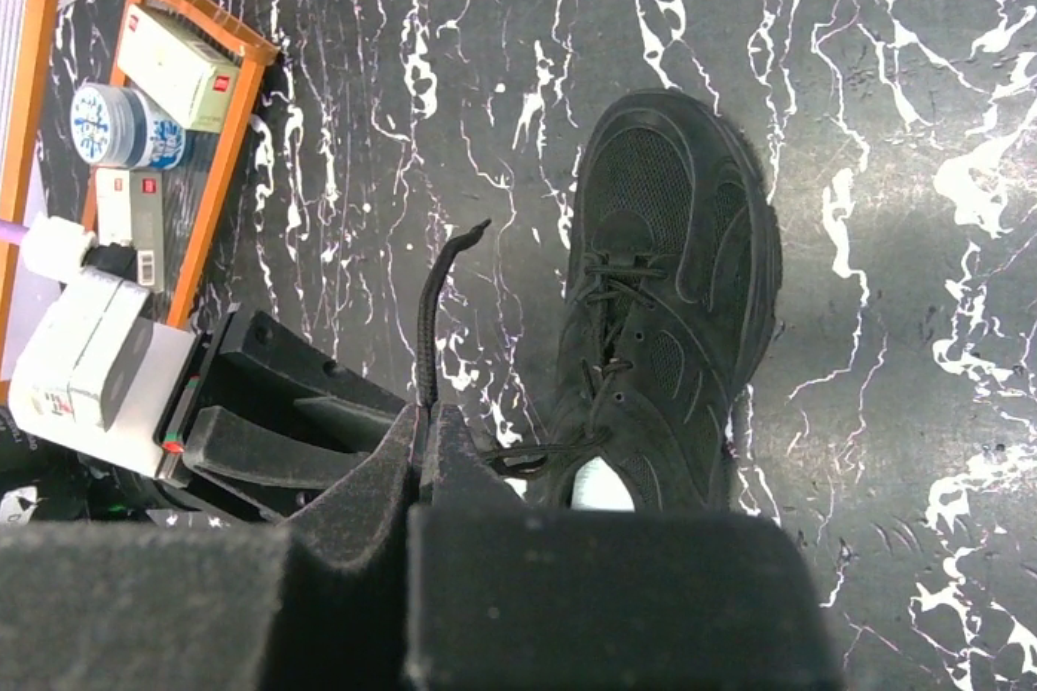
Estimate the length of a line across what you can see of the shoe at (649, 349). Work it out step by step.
Real size ≈ 17.8 cm
Edge pixels: (611, 475), (720, 119)
Size in the image = √((720 - 611)² + (475 - 119)²) = 372 px
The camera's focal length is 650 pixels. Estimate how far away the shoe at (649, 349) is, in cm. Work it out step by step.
Distance from the camera = focal length × real size / size in the image = 650 × 17.8 / 372 = 31.1 cm
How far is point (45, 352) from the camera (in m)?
0.199
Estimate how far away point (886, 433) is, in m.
0.320
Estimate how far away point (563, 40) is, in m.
0.380
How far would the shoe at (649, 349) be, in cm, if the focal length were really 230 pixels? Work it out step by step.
Distance from the camera = focal length × real size / size in the image = 230 × 17.8 / 372 = 11.0 cm
